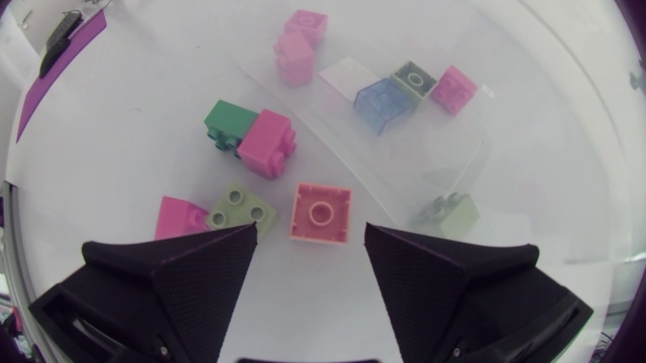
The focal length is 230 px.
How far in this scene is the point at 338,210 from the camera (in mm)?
127

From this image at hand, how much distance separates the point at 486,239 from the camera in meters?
0.141

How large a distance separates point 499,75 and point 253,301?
1.210ft

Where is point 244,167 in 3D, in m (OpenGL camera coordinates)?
(-0.048, 0.001, -0.154)

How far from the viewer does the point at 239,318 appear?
118 mm

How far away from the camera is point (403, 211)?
0.148m

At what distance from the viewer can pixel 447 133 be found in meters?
0.172

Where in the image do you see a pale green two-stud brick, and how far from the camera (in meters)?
[242, 210], 0.124 meters

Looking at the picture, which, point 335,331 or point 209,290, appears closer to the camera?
point 209,290

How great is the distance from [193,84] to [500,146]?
0.301m

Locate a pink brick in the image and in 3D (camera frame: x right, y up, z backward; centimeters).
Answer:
[268, 143], at (-2.5, 1.5, -12.7)

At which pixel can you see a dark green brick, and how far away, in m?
(230,119), 0.131 m

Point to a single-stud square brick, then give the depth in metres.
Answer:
(321, 213), 0.127 metres

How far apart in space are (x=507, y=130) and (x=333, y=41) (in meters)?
0.210

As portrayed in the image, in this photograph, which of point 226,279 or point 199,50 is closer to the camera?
point 226,279

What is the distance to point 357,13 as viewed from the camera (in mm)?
227

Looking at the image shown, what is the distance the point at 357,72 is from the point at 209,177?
0.151 metres

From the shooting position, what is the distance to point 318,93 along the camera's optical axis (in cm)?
17.8

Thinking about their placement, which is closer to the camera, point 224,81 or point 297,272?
point 297,272

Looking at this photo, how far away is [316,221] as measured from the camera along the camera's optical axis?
0.126 metres

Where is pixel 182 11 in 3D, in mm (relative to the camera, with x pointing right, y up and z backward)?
(-189, 227, -230)
